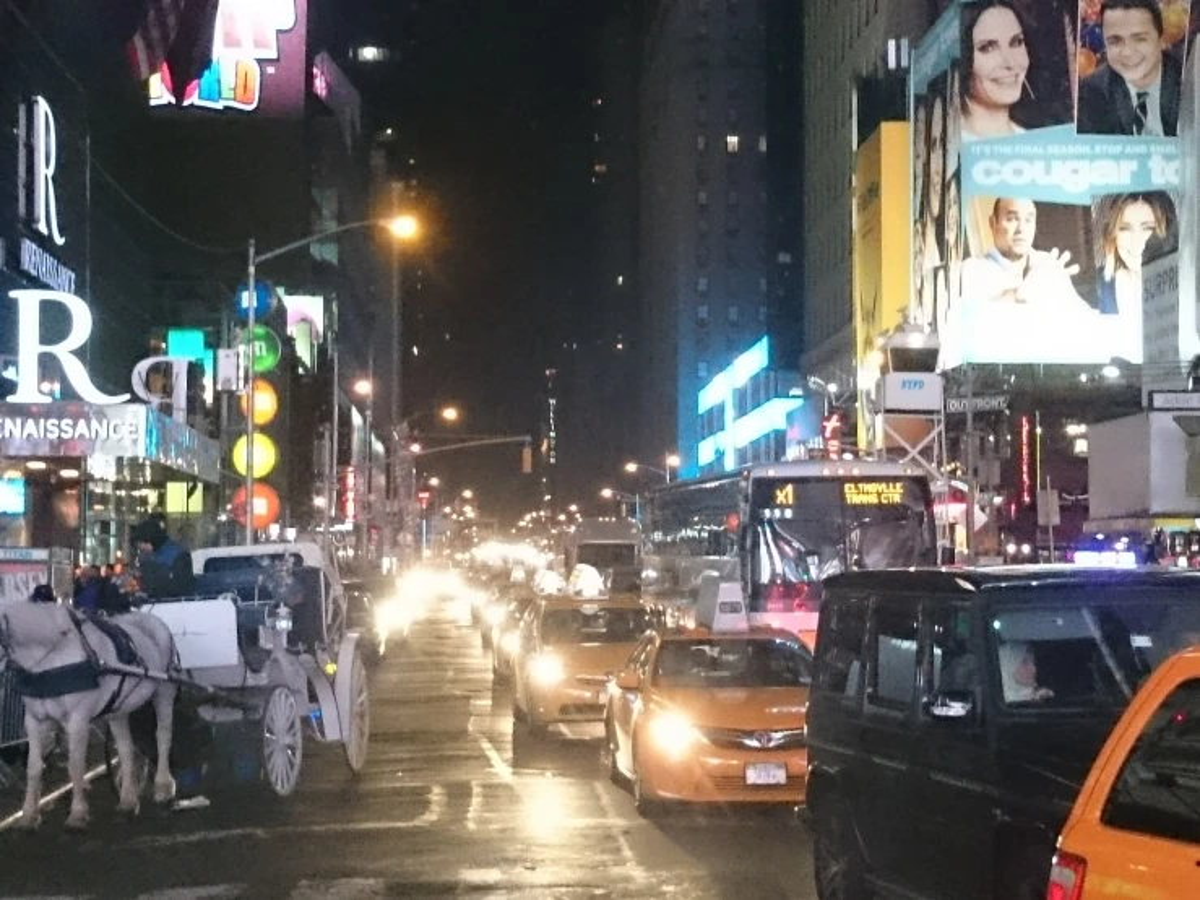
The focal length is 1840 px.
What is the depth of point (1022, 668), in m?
8.60
